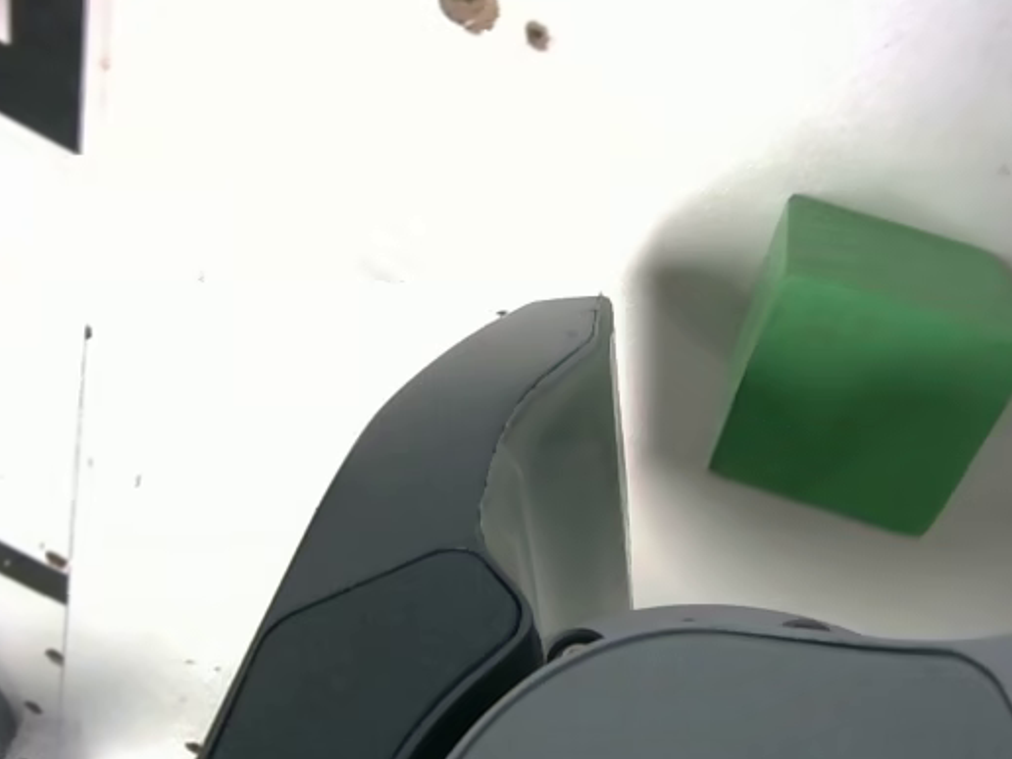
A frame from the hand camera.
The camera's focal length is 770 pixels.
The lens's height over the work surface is 0.148 m.
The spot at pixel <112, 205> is 0.000 m above the work surface.
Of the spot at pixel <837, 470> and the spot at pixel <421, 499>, the spot at pixel <837, 470> is lower.
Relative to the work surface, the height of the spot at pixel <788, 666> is 0.107 m.
